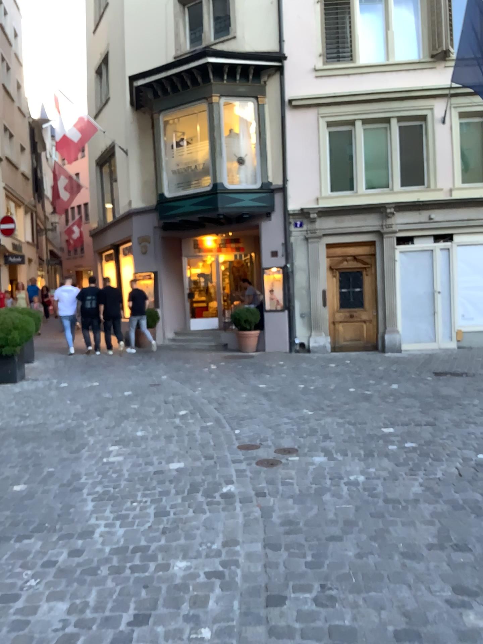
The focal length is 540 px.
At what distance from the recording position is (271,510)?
3117 millimetres

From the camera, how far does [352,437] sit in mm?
4590

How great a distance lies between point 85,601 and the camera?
2232 millimetres

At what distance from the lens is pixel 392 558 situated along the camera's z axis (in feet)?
8.18

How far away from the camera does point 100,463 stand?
4121 millimetres

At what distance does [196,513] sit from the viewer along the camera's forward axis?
312 centimetres

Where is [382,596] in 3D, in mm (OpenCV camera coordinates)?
(574, 1138, 2193)

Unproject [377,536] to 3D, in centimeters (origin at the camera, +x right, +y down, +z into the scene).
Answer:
(69, 111, 273)

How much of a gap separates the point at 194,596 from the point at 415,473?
1.96 m

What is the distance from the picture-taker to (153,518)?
3.07 m

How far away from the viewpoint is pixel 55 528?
2967 mm

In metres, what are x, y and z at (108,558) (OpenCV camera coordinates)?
(-0.63, 1.17, 2.60)

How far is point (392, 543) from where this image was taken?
2645 mm

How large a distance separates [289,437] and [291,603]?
2503mm
